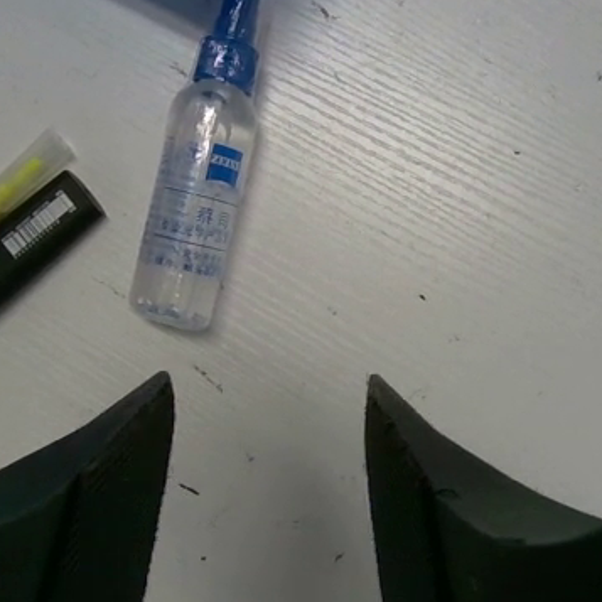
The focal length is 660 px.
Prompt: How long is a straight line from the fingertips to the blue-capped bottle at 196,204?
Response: Approximately 109 millimetres.

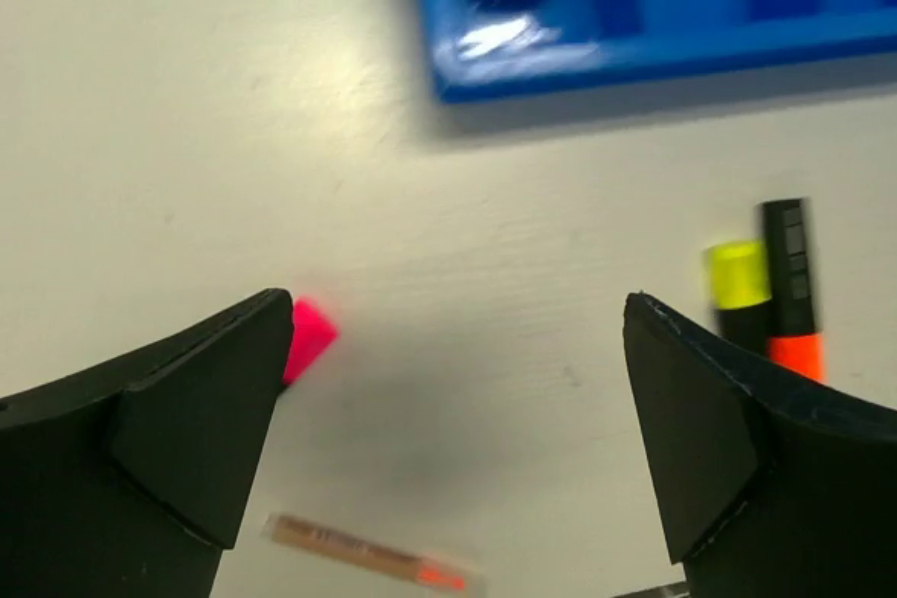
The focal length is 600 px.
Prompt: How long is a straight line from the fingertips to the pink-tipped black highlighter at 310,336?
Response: Approximately 151 millimetres.

